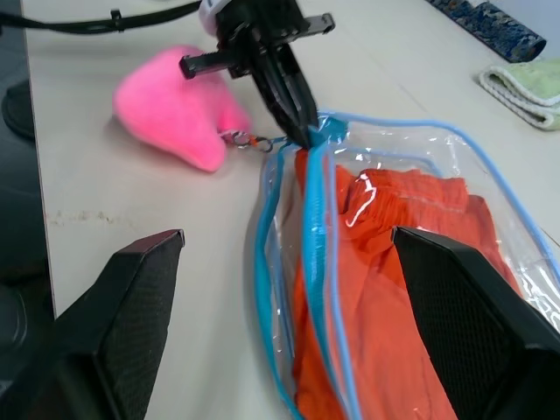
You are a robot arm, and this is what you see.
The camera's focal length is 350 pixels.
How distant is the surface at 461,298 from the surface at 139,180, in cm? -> About 22.2 cm
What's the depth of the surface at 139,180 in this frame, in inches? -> About 9.5 in
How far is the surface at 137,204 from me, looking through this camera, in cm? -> About 23.1 cm
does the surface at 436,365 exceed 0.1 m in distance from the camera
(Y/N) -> N
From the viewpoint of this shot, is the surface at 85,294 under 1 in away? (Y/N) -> N
